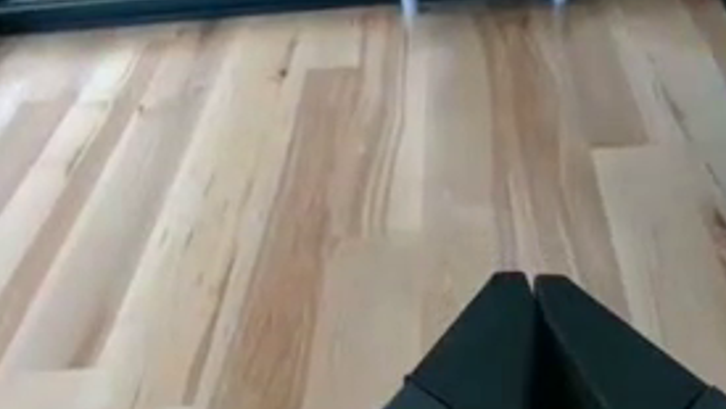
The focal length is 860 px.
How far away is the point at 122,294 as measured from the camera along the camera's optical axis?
0.413 metres

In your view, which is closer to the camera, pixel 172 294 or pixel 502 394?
pixel 502 394

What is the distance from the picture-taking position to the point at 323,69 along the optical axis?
0.564 metres

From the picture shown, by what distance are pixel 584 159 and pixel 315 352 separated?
17.8 cm

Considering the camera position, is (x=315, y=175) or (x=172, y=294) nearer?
(x=172, y=294)

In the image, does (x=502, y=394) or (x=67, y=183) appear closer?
(x=502, y=394)

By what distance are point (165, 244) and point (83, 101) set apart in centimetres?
17.6

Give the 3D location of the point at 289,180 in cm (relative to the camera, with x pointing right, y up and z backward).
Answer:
(-3.8, 1.3, -46.8)

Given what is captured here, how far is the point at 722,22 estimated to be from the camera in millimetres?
542

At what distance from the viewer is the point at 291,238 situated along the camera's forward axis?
1.404 ft

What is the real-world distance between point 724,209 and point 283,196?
22.3cm

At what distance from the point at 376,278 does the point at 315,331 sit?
0.039 m

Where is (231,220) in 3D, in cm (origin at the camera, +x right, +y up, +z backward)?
(-6.6, -0.8, -44.7)

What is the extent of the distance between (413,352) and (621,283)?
0.316 feet

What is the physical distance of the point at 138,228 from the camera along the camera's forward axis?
453 mm

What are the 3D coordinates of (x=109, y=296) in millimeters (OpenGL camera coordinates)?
(-116, -42, -414)

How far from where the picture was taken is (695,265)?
36.8cm

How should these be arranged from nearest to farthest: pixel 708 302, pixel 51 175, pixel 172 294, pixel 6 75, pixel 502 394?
pixel 502 394
pixel 708 302
pixel 172 294
pixel 51 175
pixel 6 75

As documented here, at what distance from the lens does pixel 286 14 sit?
0.642 m

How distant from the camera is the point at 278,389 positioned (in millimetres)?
352

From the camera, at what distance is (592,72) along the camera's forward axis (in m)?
0.514

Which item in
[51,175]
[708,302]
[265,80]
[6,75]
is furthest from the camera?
[6,75]

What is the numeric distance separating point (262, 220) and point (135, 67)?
0.216 m
